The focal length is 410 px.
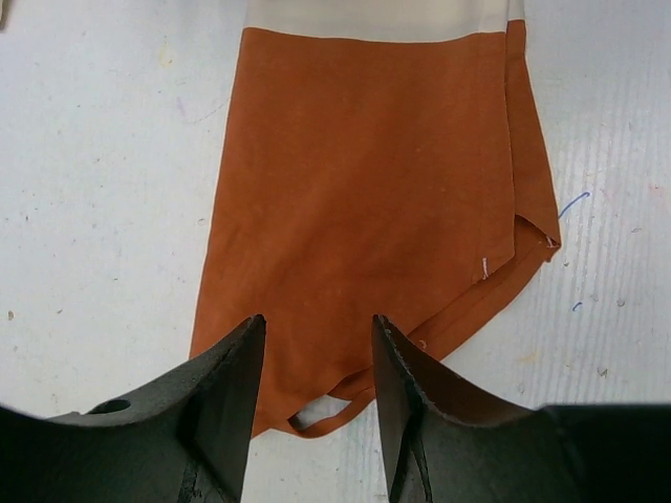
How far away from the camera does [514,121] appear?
190 mm

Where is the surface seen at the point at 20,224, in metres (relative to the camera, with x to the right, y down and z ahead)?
(-0.231, -0.022, 0.290)

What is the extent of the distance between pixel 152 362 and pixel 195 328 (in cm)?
4.4

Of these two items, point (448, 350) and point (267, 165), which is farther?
point (267, 165)

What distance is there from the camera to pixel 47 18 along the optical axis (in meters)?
0.285

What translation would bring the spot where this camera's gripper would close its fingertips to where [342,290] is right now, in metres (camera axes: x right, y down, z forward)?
(0.008, -0.006, 0.060)

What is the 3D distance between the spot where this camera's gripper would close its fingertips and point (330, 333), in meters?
0.064

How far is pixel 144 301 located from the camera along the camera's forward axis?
256mm

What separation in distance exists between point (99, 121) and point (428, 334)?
252 mm

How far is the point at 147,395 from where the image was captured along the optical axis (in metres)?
0.078

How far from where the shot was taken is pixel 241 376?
0.106 meters

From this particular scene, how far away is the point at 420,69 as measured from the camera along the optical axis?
20.1 cm

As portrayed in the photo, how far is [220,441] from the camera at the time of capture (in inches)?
3.41

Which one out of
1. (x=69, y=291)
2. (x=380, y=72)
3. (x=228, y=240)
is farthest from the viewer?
(x=69, y=291)

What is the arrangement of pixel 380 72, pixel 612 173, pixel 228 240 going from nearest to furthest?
pixel 612 173, pixel 380 72, pixel 228 240

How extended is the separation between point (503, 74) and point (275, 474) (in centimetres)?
23.6

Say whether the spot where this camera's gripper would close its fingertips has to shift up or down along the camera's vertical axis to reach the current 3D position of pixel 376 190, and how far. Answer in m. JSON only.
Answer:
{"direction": "up", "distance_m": 0.057}

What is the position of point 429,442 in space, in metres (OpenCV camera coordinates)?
(0.013, 0.028, 0.061)

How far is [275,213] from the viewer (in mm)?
222

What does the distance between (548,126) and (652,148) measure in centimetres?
4.4

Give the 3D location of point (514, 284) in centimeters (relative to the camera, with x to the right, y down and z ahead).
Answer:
(7.9, 1.4, 18.7)

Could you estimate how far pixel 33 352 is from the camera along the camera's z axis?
28.4 cm

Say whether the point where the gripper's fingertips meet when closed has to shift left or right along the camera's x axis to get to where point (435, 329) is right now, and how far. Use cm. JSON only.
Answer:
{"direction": "right", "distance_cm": 5.3}

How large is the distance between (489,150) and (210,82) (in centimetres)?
16.8

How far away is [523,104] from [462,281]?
0.088 meters

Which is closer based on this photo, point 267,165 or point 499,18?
point 499,18

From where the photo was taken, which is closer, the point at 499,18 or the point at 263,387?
the point at 499,18
